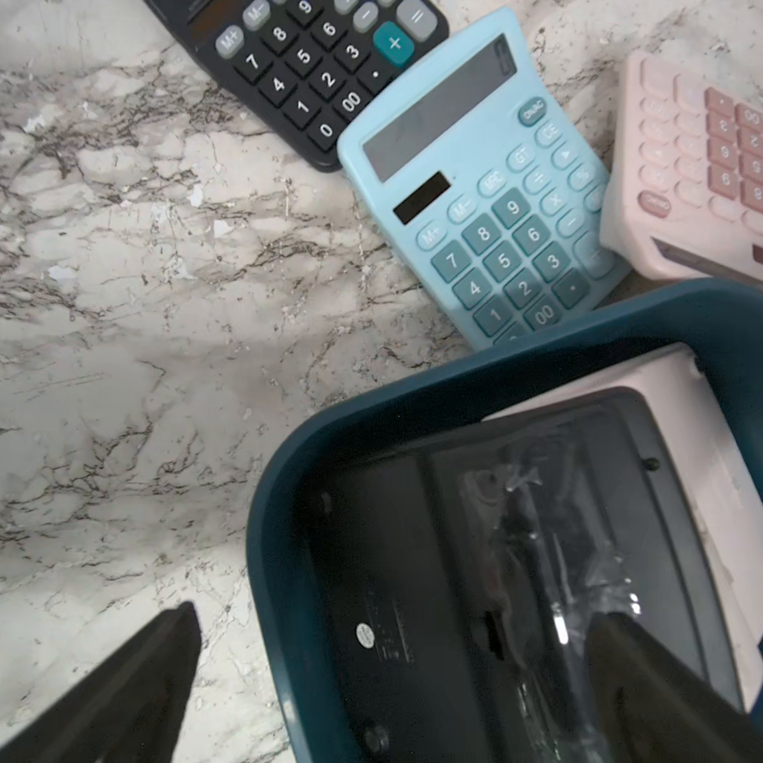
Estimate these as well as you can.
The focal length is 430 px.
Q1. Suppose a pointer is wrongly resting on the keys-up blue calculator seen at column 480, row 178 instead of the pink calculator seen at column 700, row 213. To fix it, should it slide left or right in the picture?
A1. right

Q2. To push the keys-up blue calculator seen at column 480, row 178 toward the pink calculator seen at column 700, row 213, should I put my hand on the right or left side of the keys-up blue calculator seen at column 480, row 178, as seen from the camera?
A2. left

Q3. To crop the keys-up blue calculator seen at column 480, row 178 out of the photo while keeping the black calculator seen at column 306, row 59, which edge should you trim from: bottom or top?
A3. bottom

